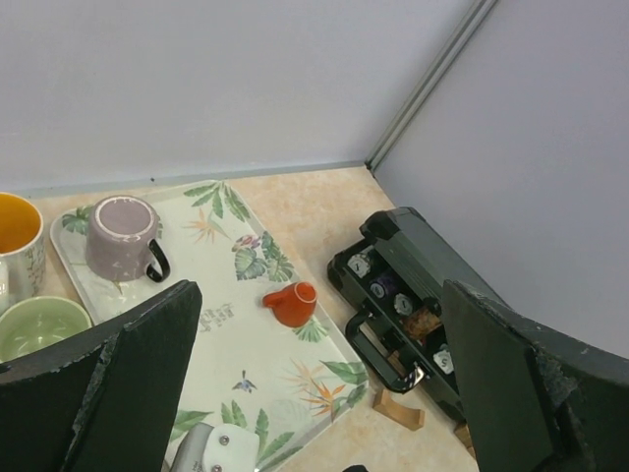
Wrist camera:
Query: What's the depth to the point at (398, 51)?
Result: 801 mm
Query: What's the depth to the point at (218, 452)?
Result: 251 mm
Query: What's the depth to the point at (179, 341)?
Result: 128 mm
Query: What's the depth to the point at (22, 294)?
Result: 495 mm
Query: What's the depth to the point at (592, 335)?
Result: 763 mm
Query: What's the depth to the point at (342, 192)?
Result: 933 mm
